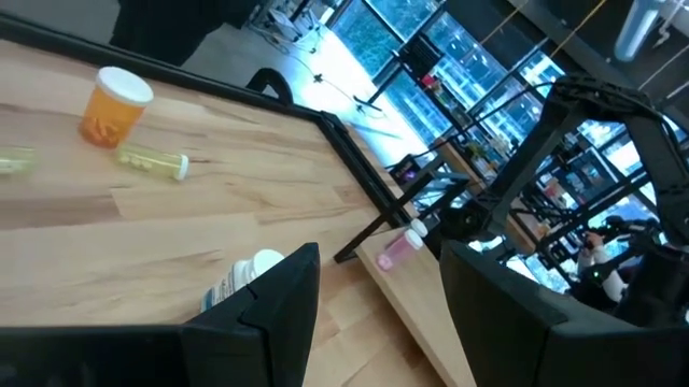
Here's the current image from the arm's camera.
Q: Tell me the sideways offset of the yellow vial located at (154, 161) relative to the end effector.
(A) 20.8 cm right
(B) 20.8 cm left
A: (B)
Q: Tell me whether the hand should shift up or down, as the wrist camera sees it, to point at the orange vial located at (123, 92).
(A) up
(B) down
A: (A)
Q: Give the horizontal offset in the image from the fingertips to the orange vial located at (123, 92).
(A) 21.0 cm left
(B) 21.0 cm right
A: (A)
